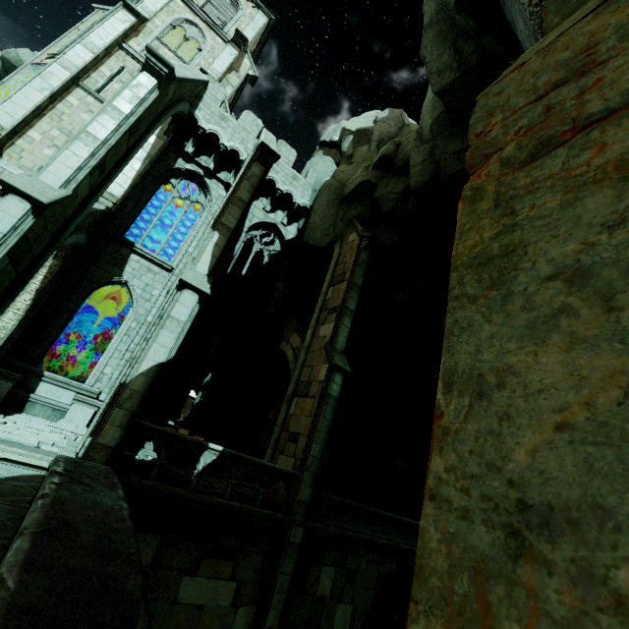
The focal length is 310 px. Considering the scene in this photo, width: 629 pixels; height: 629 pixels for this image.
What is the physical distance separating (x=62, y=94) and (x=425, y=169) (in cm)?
1590

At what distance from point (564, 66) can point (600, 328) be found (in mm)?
1024

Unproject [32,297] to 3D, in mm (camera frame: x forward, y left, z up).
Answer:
(11305, 10121, 618)

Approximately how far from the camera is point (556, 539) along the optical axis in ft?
1.77

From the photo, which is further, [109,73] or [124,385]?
[109,73]

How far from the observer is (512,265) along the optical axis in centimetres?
87

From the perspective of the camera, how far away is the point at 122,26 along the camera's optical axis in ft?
50.5

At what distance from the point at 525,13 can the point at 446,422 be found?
23.1ft

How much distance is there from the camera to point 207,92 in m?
16.5

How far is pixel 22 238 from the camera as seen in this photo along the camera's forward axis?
7496 mm

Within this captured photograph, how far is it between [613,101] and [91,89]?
65.3ft

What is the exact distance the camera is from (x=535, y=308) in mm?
763

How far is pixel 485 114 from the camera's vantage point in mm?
1321

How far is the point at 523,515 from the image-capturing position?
589mm

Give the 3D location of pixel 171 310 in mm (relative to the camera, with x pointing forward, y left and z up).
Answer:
(8727, 3968, 123)

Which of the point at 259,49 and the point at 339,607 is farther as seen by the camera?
the point at 259,49

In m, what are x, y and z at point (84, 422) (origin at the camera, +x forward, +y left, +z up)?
(11.41, 8.36, -3.90)

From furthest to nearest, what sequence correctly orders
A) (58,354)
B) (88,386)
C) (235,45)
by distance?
(235,45)
(58,354)
(88,386)

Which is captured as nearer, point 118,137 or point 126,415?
point 126,415

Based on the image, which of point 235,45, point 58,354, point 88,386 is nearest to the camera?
point 88,386

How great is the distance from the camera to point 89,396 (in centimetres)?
1197

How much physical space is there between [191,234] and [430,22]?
12703 millimetres

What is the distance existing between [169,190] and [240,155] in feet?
13.6
